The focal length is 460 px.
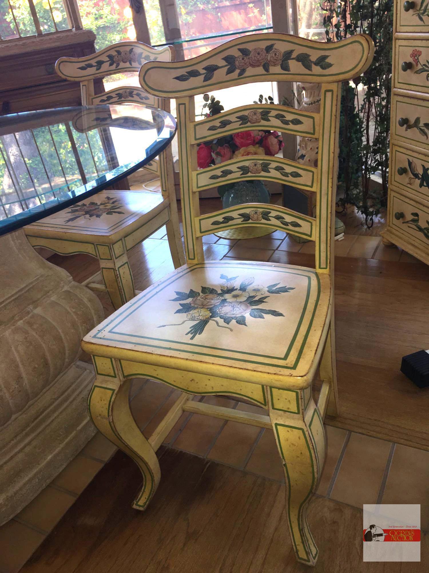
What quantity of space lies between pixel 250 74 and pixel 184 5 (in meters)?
2.04

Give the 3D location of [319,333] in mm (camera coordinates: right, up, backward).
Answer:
(220, -98, -955)

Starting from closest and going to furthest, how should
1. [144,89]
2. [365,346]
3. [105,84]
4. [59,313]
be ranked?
[144,89] → [59,313] → [365,346] → [105,84]

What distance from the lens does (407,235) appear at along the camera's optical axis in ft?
6.88

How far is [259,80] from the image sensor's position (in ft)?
3.68

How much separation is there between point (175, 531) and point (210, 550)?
4.3 inches

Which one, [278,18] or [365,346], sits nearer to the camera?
[365,346]

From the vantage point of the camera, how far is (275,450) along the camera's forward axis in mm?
1352

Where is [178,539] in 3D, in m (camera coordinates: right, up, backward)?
(-0.09, -0.63, -1.15)

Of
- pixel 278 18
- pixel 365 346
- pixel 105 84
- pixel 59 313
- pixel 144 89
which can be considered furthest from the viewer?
pixel 105 84

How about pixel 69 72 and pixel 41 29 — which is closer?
pixel 69 72

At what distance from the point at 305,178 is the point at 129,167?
428 mm

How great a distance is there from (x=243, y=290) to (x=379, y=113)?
168cm

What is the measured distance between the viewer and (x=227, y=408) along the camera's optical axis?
50.0 inches

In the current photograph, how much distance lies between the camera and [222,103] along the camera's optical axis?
9.30 ft

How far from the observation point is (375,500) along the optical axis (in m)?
1.17

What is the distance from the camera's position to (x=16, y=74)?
2.50 m

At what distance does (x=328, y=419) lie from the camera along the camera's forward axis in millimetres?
1411

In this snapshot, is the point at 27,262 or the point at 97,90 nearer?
the point at 27,262

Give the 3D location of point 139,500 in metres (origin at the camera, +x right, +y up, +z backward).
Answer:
(-0.20, -0.57, -1.23)

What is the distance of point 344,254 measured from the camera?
229cm

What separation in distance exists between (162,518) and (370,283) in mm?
1329

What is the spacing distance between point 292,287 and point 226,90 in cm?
205
